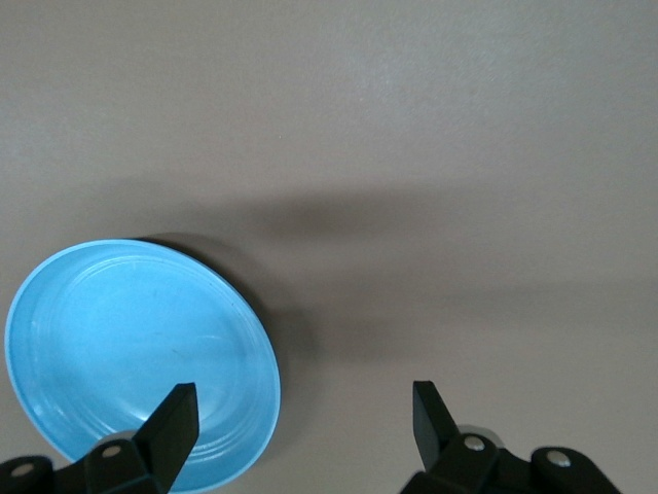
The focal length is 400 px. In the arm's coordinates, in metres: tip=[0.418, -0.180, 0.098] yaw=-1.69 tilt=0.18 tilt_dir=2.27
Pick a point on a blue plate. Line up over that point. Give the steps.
Blue plate: pixel (115, 321)
Where the gripper would land: (333, 298)
Error right in the image ≈ -0.157 m
Error up in the image ≈ -0.021 m
Image right, in the arm's axes = (cos(yaw), sin(yaw)) = (cos(-1.69), sin(-1.69)) = (-0.119, -0.993)
Image up, in the arm's axes = (-sin(yaw), cos(yaw)) = (0.993, -0.119)
Move = error right · image right + error up · image up = -0.157 · (-0.119, -0.993) + (-0.021) · (0.993, -0.119) = (-0.002, 0.158) m
New position = tip + move = (0.418, -0.180) + (-0.002, 0.158) = (0.416, -0.022) m
Length of the move = √((-0.002)² + 0.158²) = 0.158 m
Lined up before the move (within 0.02 m)? 0.158 ≥ 0.02, so no
